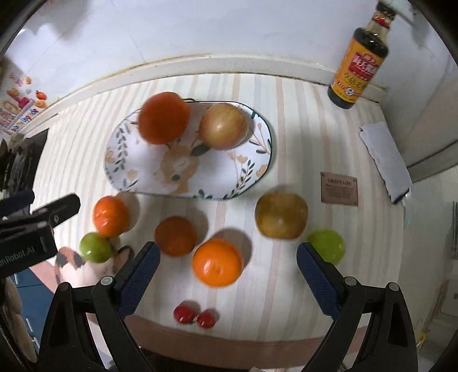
How much distance separates the camera from the bright orange (inches)?
7.4
gripper aperture needed for the apple (inches)?
2.4
Length of the straight line joining the bright orange seen at (218,263) and the plate seen at (137,171) (inches)?
7.6
the apple or the plate nearer to camera
apple
